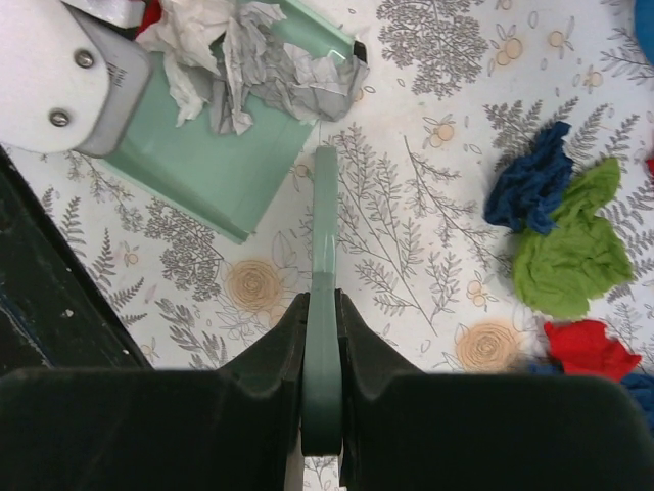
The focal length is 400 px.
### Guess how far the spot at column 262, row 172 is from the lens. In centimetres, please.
26.6

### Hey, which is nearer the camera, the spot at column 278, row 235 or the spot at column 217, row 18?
spot at column 217, row 18

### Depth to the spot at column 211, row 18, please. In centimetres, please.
23.3

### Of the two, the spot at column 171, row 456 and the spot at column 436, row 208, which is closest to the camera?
spot at column 171, row 456

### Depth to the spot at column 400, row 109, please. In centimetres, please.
24.9

